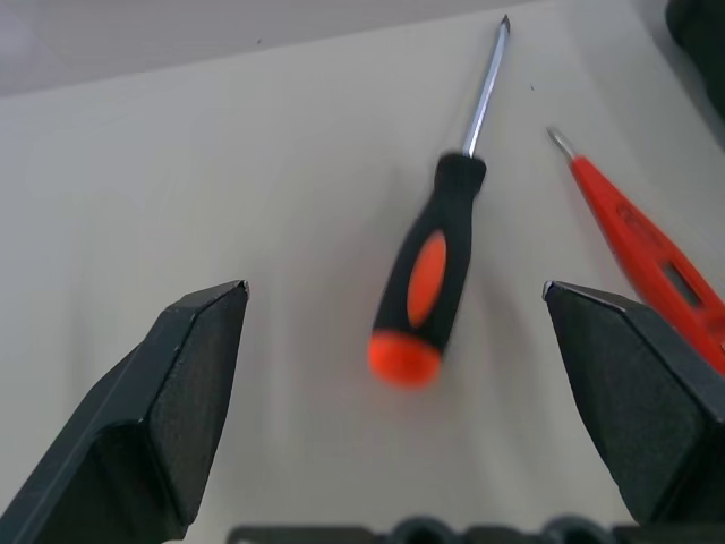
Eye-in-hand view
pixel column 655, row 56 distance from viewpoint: 200 mm
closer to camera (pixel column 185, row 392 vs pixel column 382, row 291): pixel column 185, row 392
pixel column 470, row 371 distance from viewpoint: 142 mm
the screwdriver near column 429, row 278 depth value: 140 mm
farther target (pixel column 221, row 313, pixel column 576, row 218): pixel column 576, row 218
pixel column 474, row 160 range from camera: 165 mm
